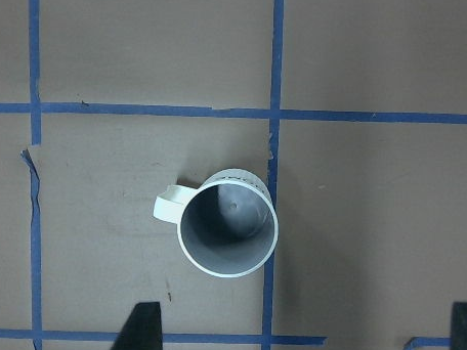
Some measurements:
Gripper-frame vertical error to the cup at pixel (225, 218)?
It's 5.4 cm down in the gripper's frame.
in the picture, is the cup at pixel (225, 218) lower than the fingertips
No.
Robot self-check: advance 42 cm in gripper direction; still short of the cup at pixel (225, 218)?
no
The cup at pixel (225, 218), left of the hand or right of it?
Pretty sure it's left.
